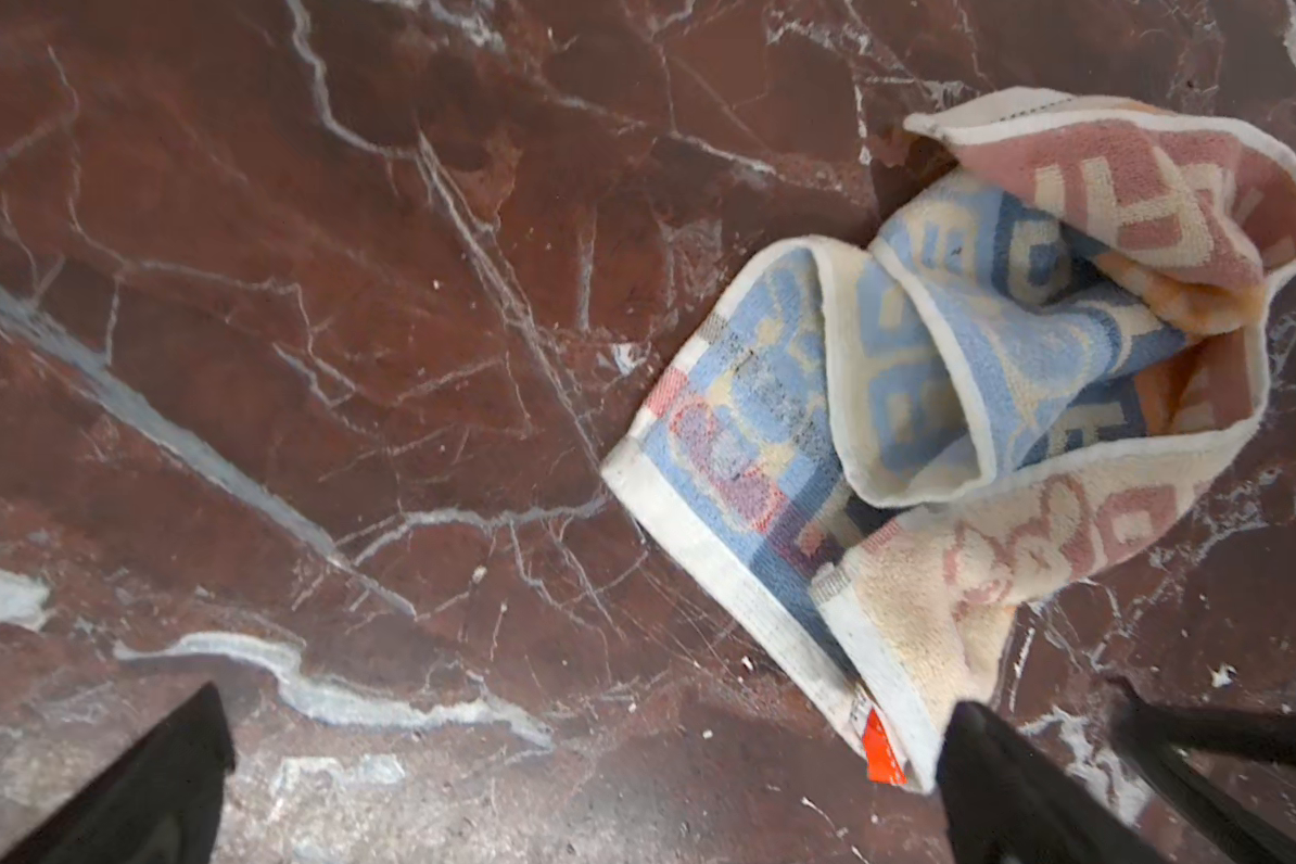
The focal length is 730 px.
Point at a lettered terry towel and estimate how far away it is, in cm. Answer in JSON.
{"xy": [991, 375], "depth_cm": 23.1}
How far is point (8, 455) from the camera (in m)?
0.186
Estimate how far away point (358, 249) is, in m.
0.216
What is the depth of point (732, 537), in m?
0.253
